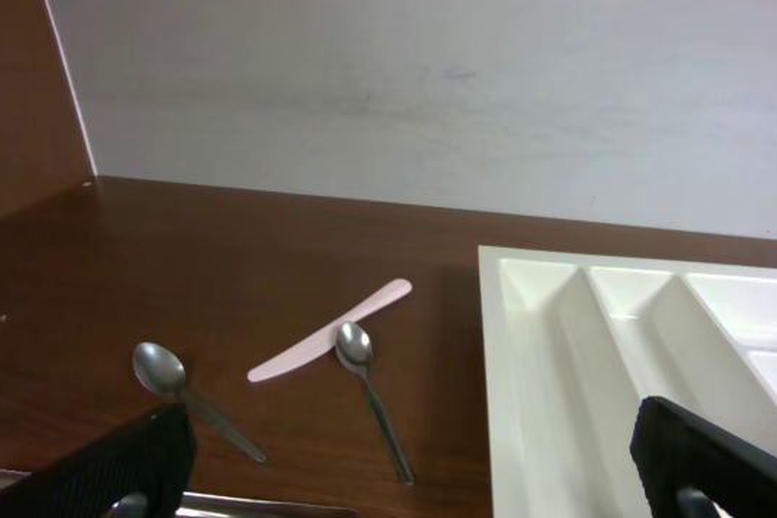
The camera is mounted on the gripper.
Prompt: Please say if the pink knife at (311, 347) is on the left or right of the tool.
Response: left

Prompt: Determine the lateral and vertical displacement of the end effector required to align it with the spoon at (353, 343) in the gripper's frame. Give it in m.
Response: The sideways and vertical offset from the gripper's axis to the spoon at (353, 343) is 0.048 m to the left and 0.137 m down.

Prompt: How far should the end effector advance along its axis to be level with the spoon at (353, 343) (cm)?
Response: Approx. 21.6 cm.

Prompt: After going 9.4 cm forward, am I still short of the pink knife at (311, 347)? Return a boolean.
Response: True

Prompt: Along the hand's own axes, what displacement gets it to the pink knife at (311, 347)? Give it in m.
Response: Move 0.084 m to the left, 0.151 m down and 0.229 m forward.

